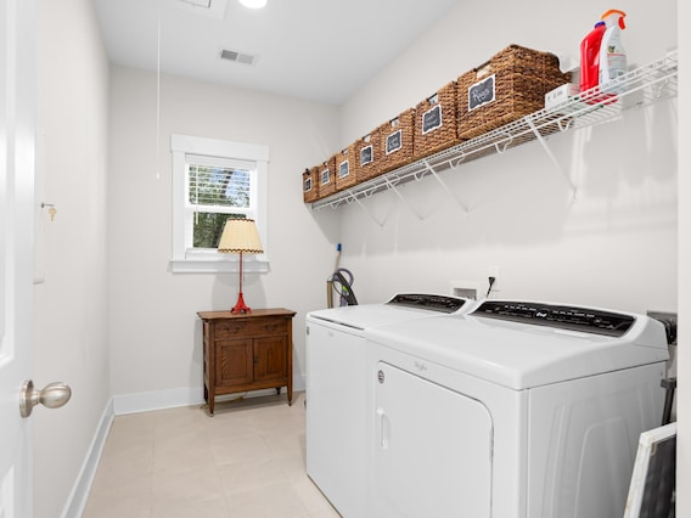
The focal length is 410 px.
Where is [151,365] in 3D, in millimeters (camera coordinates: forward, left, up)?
(3307, 1552, -851)

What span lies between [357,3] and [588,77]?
1.52 metres

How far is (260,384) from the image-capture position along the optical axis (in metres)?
3.25

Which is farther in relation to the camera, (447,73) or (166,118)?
(166,118)

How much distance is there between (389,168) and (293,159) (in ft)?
5.45

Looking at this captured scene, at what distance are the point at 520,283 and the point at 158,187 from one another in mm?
2814

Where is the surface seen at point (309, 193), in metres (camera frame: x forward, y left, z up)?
(3.66, 0.32, 0.58)

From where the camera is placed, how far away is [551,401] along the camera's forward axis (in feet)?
3.43

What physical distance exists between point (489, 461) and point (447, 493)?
22cm

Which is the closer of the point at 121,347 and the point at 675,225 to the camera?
the point at 675,225

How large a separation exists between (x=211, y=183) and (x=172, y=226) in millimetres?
510

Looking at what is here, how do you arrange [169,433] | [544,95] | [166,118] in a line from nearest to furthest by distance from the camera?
[544,95]
[169,433]
[166,118]

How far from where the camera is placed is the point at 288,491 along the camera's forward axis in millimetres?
2138

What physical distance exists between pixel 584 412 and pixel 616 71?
1107mm

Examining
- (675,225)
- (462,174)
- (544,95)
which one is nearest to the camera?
(675,225)

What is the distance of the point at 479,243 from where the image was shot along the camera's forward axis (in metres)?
2.20

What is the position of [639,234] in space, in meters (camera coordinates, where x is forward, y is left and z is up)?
(1.49, -1.07, 0.09)

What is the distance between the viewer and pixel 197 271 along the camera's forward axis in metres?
3.46

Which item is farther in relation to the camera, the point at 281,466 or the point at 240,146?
the point at 240,146

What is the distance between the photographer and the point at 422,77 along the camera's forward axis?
2.72m

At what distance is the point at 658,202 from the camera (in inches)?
56.2

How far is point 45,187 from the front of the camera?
1474 mm

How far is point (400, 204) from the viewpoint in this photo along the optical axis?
115 inches
